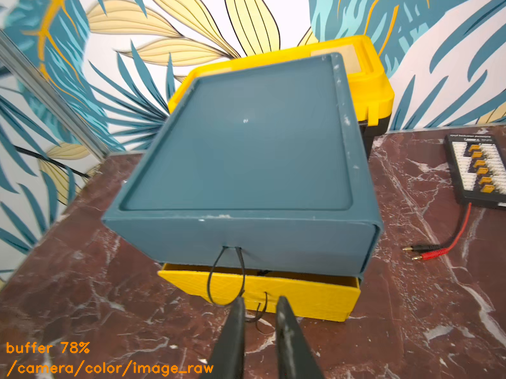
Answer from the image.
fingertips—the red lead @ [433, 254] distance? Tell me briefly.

Roughly 315 millimetres.

